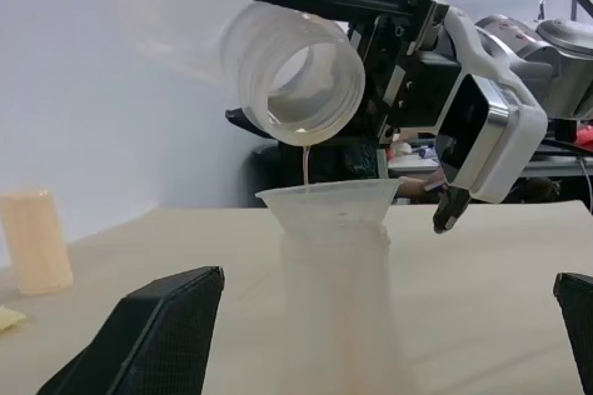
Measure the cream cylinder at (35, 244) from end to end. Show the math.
True span ≈ 10.9 cm
Edge pixels: (22, 193), (48, 292)
Span in the image = √((48 − 22)² + (292 − 193)²) = 102 px
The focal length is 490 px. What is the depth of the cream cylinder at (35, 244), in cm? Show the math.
Distance from the camera = focal length × true span ÷ span in the image = 490 × 10.9 ÷ 102 = 52.4 cm
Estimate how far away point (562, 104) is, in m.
0.29
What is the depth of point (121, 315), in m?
0.07
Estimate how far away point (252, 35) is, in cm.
21.1
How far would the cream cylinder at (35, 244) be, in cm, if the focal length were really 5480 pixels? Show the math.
Distance from the camera = focal length × true span ÷ span in the image = 5480 × 10.9 ÷ 102 = 585.6 cm
